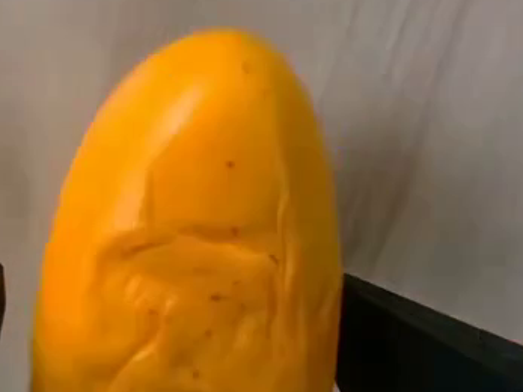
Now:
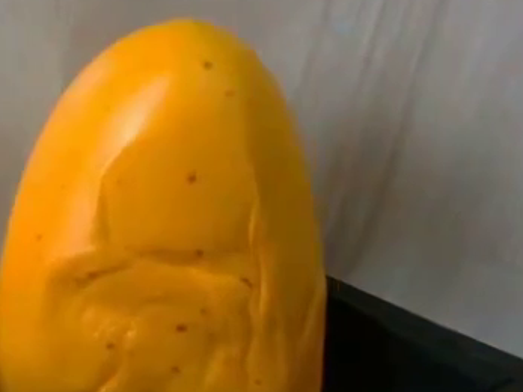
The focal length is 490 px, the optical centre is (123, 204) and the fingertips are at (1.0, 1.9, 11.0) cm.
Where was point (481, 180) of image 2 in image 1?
[494, 184]
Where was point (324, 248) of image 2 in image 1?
[344, 239]
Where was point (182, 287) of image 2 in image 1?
[218, 261]
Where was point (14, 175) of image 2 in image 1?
[63, 162]
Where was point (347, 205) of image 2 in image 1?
[367, 206]
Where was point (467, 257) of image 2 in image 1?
[480, 258]
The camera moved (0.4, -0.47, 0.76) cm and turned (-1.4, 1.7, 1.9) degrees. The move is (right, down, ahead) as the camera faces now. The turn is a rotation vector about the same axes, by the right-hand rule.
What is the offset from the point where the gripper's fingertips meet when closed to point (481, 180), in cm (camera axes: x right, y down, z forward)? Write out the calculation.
Match in image 1: (494, 184)
Lens distortion: small
Without the rotation = (494, 184) rotated by (1.4, -1.7, -1.9) degrees = (471, 161)
Shift in y = 161 - 180 = -19 px
Pixels from centre = 161 - 204 = -43 px
Depth = (focal length * move down - pixels from centre * move ahead) / shift = (490 * (-0.47) - (-43) * 0.76) / (-19) = (-230.3 - (-32.68)) / (-19) = -197.62 / (-19) = 10.4 cm
Right of the camera = (x - centre x) * depth / focal length = (481 - 123) * 10.4 / 490 = 7.6 cm
Down from the camera = (y - centre y) * depth / focal length = (180 - 204) * 10.4 / 490 = -0.5 cm
From the fingertips = (right, down, depth) - fingertips = (7.6, -0.5, 10.4) - (1.0, 1.9, 11.0) = (6.6, -2.4, -0.6) cm
Would the fingertips close on that exact spot? no
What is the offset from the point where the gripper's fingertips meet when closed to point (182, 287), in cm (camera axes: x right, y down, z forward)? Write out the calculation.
Match in image 1: (218, 261)
Lens distortion: small
Without the rotation = (218, 261) rotated by (1.4, -1.7, -1.9) degrees = (204, 246)
Shift in y = 246 - 287 = -41 px
Pixels from centre = 246 - 204 = 42 px
Depth = (focal length * move down - pixels from centre * move ahead) / shift = (490 * (-0.47) - 42 * 0.76) / (-41) = (-230.3 - 31.92) / (-41) = -262.22 / (-41) = 6.4 cm
Right of the camera = (x - centre x) * depth / focal length = (182 - 123) * 6.4 / 490 = 0.8 cm
Down from the camera = (y - centre y) * depth / focal length = (287 - 204) * 6.4 / 490 = 1.1 cm
From the fingertips = (right, down, depth) - fingertips = (0.8, 1.1, 6.4) - (1.0, 1.9, 11.0) = (-0.2, -0.8, -4.6) cm
Would the fingertips close on that exact spot? no
